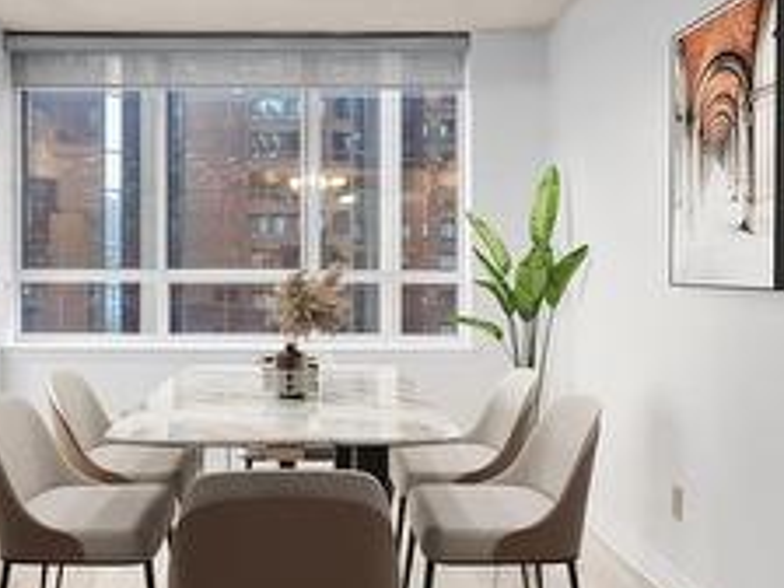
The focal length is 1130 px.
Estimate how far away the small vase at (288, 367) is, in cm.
359.6
